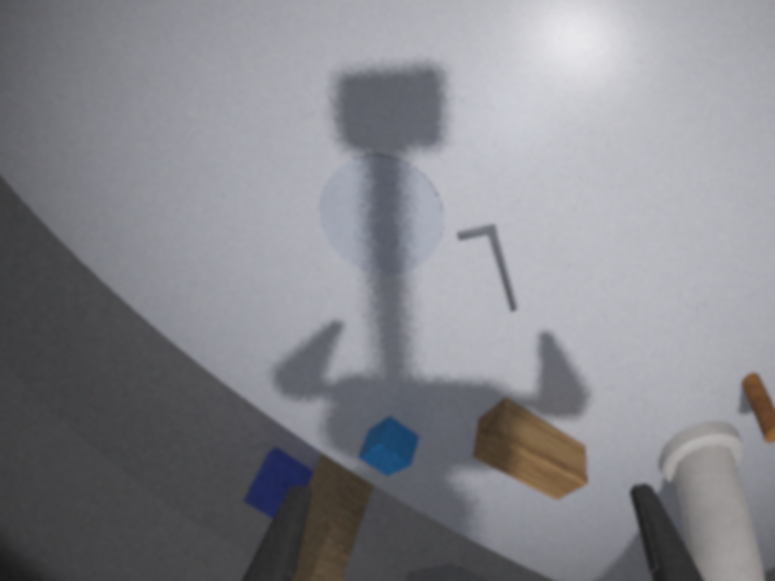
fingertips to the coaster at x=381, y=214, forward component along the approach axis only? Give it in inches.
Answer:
~7.9 inches.
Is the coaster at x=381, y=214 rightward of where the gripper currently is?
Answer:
Nope.
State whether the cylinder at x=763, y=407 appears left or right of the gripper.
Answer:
Right.
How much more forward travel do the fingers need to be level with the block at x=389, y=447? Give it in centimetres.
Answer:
~16.9 centimetres.
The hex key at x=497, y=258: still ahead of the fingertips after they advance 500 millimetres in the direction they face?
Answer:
Nope.
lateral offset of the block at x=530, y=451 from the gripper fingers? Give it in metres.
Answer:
Right 0.064 metres.
